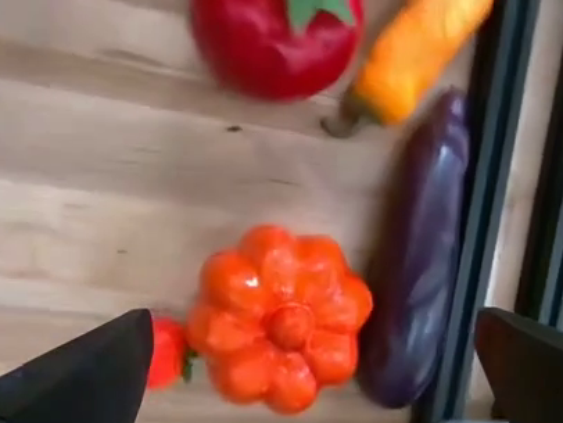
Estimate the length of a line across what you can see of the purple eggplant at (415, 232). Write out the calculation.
Physical size ≈ 15.9 cm
Edge pixels: (394, 408), (432, 104)
Apparent size = sqrt((432 - 394)^2 + (408 - 104)^2) = 306 px
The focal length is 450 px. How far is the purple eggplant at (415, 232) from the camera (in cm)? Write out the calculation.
Depth = focal length * physical size / apparent size = 450 * 15.9 / 306 = 23.4 cm
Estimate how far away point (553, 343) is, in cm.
8.4
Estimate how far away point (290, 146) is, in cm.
22.7
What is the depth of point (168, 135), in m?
0.215
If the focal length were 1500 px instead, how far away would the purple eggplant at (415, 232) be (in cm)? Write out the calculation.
Depth = focal length * physical size / apparent size = 1500 * 15.9 / 306 = 77.9 cm
